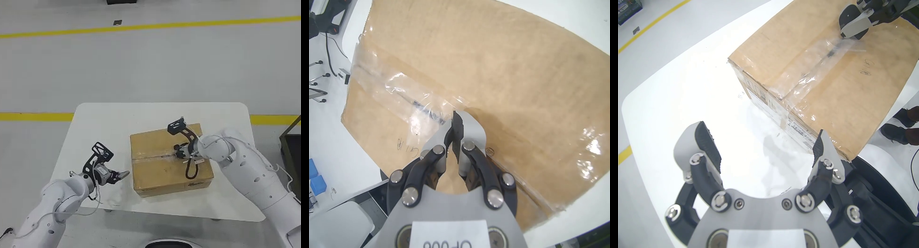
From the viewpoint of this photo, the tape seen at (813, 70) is 16.8 cm away.
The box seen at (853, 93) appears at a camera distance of 15.8 cm.
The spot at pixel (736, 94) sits 35.3 cm from the camera.
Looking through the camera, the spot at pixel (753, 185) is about 30.0 cm away.
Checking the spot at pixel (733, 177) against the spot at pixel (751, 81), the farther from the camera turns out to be the spot at pixel (733, 177).
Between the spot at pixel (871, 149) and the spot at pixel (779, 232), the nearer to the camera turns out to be the spot at pixel (779, 232).
